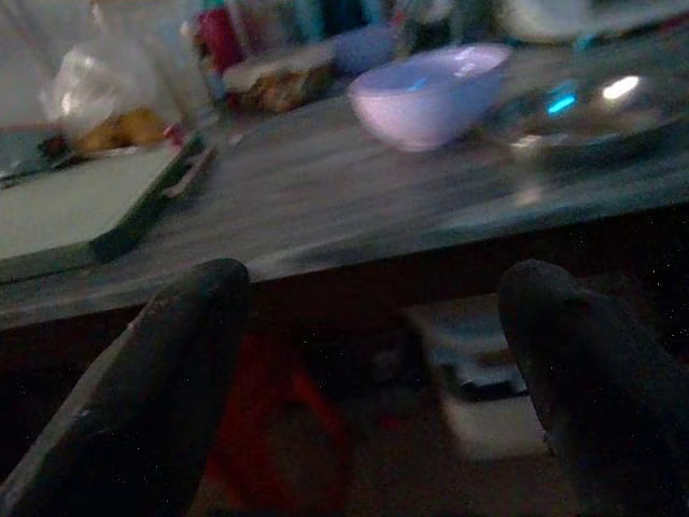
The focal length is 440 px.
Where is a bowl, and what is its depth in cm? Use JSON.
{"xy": [405, 107], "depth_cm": 34.6}
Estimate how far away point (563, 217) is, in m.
0.277
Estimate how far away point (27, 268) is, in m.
0.360
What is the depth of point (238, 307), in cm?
9.1
